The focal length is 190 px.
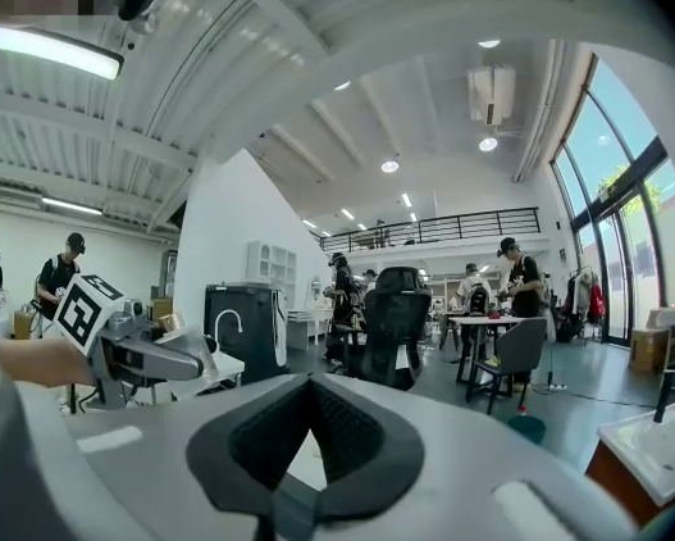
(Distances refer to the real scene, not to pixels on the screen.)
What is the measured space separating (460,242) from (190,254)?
606.4 cm

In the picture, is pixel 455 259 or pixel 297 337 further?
pixel 455 259

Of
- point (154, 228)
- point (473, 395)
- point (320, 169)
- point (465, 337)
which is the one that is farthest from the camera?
point (320, 169)

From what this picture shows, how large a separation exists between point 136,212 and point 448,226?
772.4 centimetres

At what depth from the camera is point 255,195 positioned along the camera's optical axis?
2.981 m

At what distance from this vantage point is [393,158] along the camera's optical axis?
5.760m

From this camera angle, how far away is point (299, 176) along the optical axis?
6.301 meters

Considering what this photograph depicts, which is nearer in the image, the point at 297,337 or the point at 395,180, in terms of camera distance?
the point at 297,337

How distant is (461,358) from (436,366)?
792mm

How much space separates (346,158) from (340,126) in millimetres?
1169

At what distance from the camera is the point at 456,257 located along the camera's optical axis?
5287 mm

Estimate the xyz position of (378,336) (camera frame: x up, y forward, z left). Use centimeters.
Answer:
(-42.8, 122.3, -27.3)

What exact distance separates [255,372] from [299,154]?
6020 millimetres

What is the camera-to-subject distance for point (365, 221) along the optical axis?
6716mm

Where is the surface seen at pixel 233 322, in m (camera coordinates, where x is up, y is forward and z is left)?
(-0.420, 1.388, 0.831)

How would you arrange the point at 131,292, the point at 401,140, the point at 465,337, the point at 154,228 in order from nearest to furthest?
the point at 465,337, the point at 131,292, the point at 154,228, the point at 401,140

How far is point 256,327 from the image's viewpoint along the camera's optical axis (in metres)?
1.440

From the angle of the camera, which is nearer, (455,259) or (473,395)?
(473,395)

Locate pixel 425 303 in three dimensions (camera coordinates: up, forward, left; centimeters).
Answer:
(-21.9, 128.0, -60.9)

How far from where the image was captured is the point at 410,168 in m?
5.806

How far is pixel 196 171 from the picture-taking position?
1.530m

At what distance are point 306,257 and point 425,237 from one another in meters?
3.758

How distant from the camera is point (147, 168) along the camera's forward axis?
1.624m
